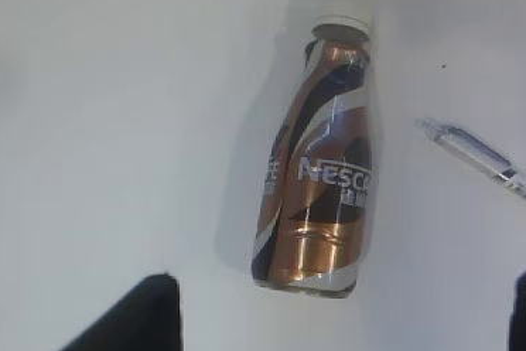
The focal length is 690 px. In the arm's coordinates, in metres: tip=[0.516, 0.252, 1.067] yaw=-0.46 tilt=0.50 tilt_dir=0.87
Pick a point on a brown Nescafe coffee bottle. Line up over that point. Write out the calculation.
Brown Nescafe coffee bottle: pixel (313, 218)
Where the gripper would land: (281, 255)
Offset right in the picture ≈ 0.015 m
Offset up in the picture ≈ 0.019 m
Picture right, in the arm's axes = (cos(yaw), sin(yaw)) = (cos(-0.46), sin(-0.46)) = (0.896, -0.444)
Picture up, in the arm's axes = (-sin(yaw), cos(yaw)) = (0.444, 0.896)
Move = offset right · picture right + offset up · picture up = 0.015 · (0.896, -0.444) + 0.019 · (0.444, 0.896) = (0.022, 0.010) m
Target = tip + move = (0.516, 0.252) + (0.022, 0.010) = (0.538, 0.262) m
Length of the move = √(0.022² + 0.010²) = 0.024 m
Lined up before the move (within 0.02 m)? 0.024 ≥ 0.02, so no
